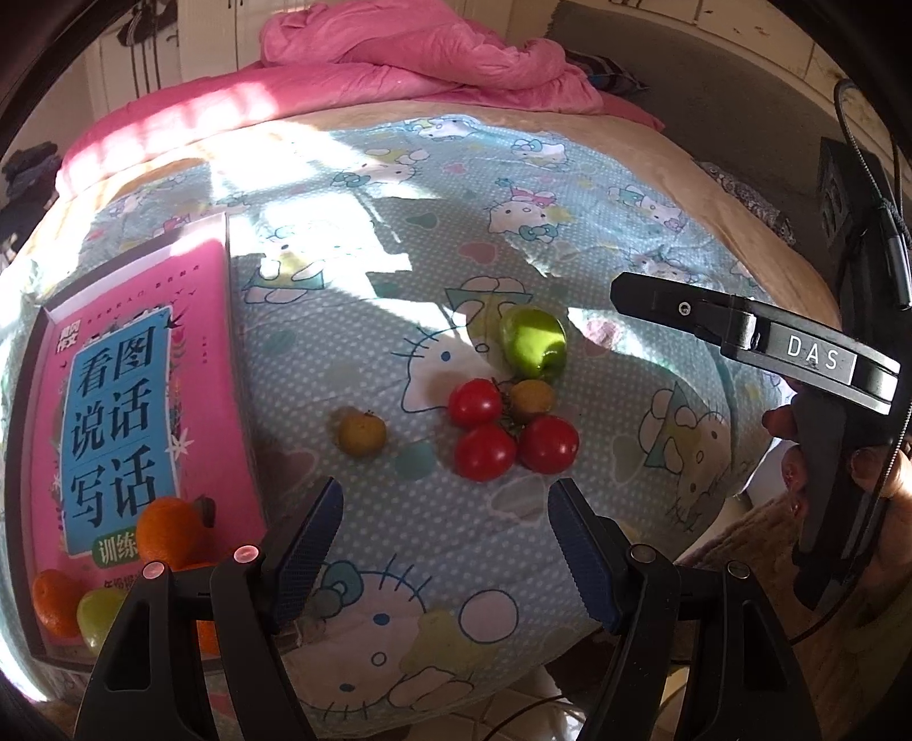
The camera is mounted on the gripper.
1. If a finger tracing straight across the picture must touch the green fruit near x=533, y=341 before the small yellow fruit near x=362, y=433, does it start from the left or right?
right
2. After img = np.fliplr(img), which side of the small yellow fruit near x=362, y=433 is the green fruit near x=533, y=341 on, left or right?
left
